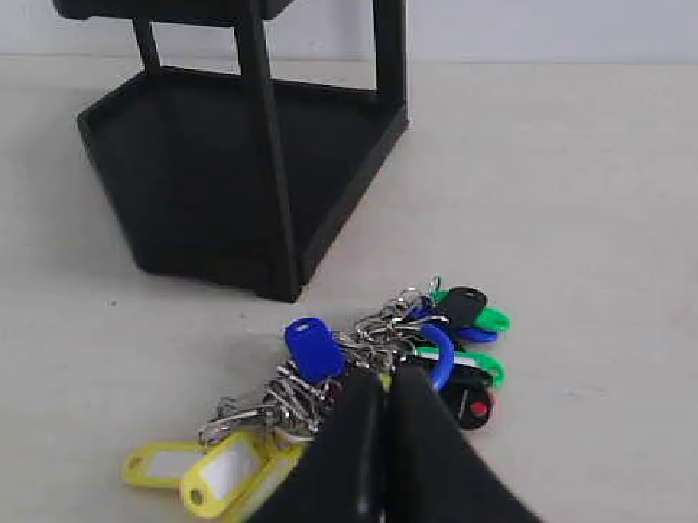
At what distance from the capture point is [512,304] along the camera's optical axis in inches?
15.39

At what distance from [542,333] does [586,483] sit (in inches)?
3.52

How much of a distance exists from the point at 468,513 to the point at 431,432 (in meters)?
0.018

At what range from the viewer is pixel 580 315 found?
1.246 ft

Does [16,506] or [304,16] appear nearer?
[16,506]

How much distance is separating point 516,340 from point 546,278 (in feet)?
0.177

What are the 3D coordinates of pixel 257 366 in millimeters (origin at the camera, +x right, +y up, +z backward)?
(-46, -53, -370)

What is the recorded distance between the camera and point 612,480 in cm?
30.2

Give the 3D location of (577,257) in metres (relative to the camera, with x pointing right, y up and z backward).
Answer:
(0.136, 0.002, -0.417)

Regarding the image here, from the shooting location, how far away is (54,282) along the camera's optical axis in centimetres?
43.6

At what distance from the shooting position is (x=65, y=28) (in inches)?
28.04

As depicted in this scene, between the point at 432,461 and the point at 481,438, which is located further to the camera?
the point at 481,438

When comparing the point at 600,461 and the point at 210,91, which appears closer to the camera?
the point at 600,461

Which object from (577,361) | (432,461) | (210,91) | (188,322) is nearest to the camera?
(432,461)

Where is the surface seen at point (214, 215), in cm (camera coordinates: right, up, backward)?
(-8.4, 2.9, -45.3)

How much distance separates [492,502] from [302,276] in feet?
1.091

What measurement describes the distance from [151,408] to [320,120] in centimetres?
27.4

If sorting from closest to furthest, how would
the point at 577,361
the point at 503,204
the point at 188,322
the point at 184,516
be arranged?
the point at 184,516 → the point at 577,361 → the point at 188,322 → the point at 503,204

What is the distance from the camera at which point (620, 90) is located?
22.99 inches

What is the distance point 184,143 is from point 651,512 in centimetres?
39.0

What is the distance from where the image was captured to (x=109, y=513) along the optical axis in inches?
12.25

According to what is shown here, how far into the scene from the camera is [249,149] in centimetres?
51.5

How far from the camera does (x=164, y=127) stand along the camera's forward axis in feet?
1.809
